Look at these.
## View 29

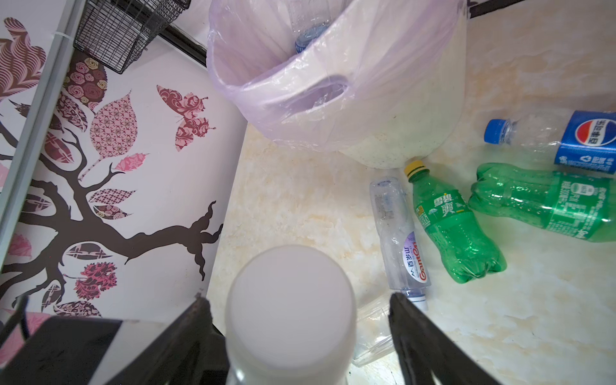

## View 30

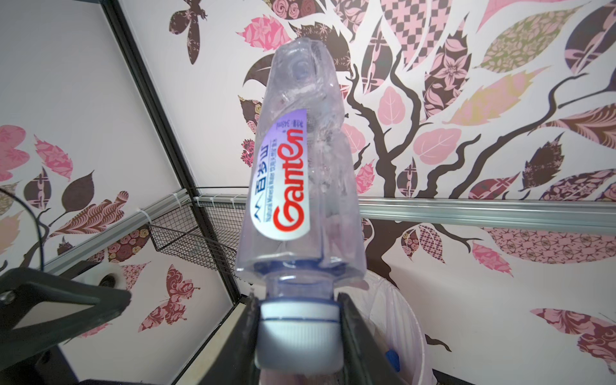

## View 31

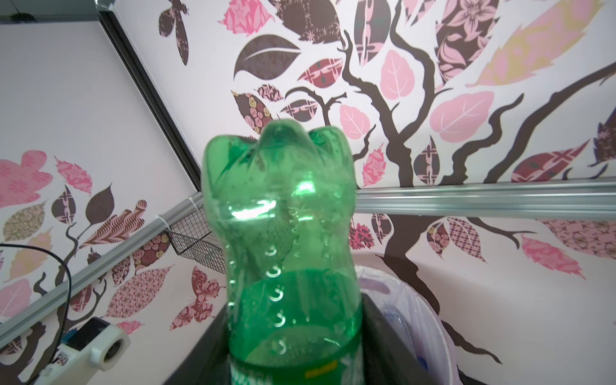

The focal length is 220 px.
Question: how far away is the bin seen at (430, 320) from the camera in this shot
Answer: 0.292m

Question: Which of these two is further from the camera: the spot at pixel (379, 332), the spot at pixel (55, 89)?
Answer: the spot at pixel (55, 89)

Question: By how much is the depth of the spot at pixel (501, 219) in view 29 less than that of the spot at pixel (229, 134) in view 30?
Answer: 0.267m

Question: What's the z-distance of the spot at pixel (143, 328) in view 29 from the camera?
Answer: 0.084m

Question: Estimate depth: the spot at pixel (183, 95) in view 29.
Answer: 0.658m

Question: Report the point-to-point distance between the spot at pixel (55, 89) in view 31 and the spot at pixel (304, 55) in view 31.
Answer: 0.575m

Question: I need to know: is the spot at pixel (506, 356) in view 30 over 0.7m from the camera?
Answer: no

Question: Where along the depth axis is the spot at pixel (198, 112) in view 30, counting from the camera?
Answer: 0.571m

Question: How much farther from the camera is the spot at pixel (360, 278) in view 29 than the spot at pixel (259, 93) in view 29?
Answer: 0.204m

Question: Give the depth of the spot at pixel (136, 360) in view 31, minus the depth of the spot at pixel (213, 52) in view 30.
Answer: 0.112m

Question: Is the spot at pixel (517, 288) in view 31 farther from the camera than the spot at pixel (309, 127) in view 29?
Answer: yes

